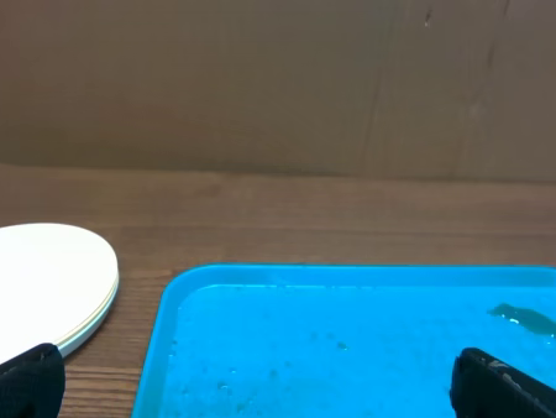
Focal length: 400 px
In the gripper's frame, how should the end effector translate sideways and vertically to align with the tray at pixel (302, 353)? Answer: 3.3 centimeters to the right, 15.2 centimeters down
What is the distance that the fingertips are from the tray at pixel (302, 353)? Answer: 22.5 centimeters
